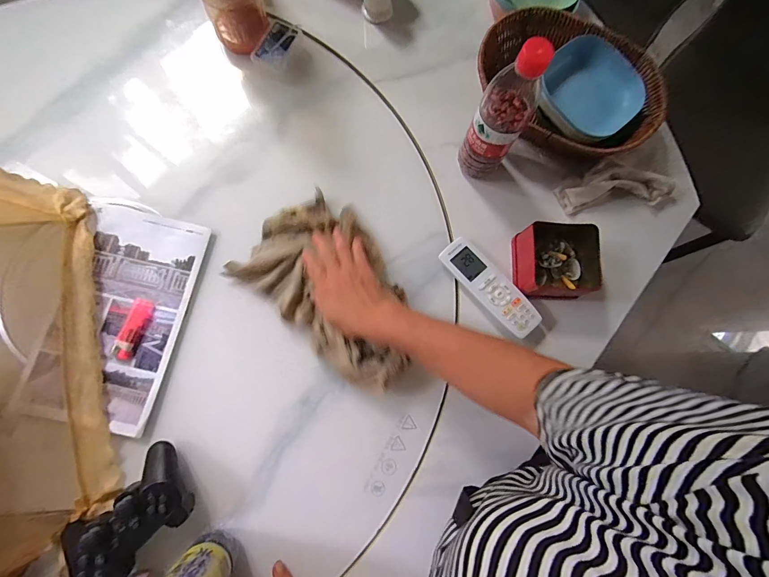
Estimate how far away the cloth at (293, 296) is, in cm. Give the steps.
Opposite edges: (260, 232), (408, 360)
Real span ≈ 26.4 cm
Span in pixels = √((408 - 260)² + (360 - 232)²) = 196 px
Focal length ≈ 360 px
Depth = focal length · real span / span in pixels = 360 · 26.4 / 196 = 48.5 cm
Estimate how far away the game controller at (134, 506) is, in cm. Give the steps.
Opposite edges: (69, 576), (181, 470)
Real span ≈ 18.2 cm
Span in pixels = √((181 - 69)² + (576 - 470)²) = 154 px
Depth = focal length · real span / span in pixels = 360 · 18.2 / 154 = 42.5 cm
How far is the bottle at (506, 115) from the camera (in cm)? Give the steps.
Opposite edges: (537, 36), (475, 178)
Real span ≈ 20.0 cm
Span in pixels = √((537 - 475)² + (178 - 36)²) = 155 px
Depth = focal length · real span / span in pixels = 360 · 20.0 / 155 = 46.5 cm
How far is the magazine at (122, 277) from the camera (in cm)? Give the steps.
Opposite edges: (134, 206), (60, 420)
Real span ≈ 30.4 cm
Span in pixels = √((134 - 60)² + (420 - 206)²) = 226 px
Depth = focal length · real span / span in pixels = 360 · 30.4 / 226 = 48.4 cm
